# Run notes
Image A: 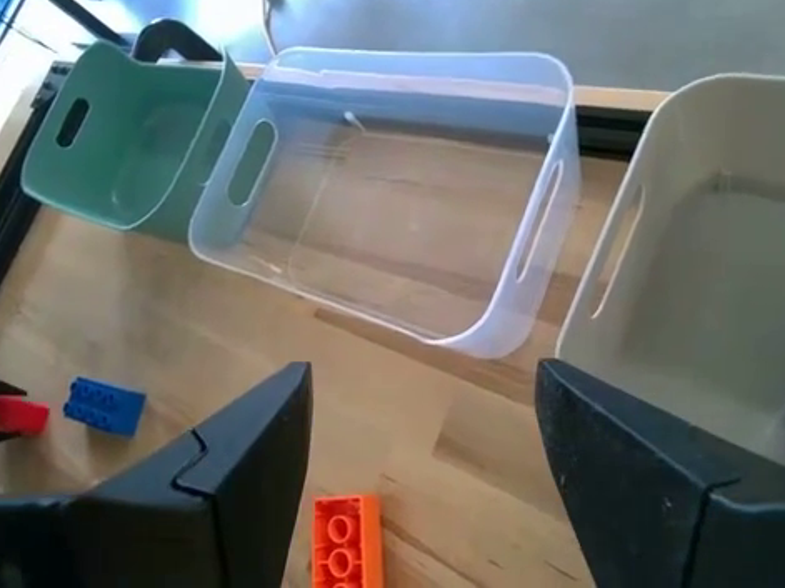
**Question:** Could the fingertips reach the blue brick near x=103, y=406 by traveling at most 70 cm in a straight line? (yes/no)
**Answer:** yes

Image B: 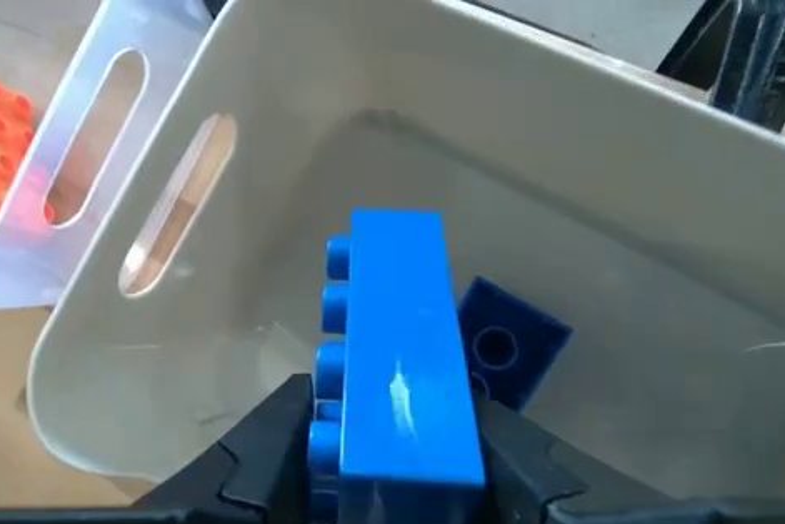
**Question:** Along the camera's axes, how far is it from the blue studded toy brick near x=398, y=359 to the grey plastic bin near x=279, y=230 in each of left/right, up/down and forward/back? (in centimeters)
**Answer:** 2.9 cm left, 3.6 cm up and 12.3 cm forward

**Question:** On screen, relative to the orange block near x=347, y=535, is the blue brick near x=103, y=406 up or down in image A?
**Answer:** up

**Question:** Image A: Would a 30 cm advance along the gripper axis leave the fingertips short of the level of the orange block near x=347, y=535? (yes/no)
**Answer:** no

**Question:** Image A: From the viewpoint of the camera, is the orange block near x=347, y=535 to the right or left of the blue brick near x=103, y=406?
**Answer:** right

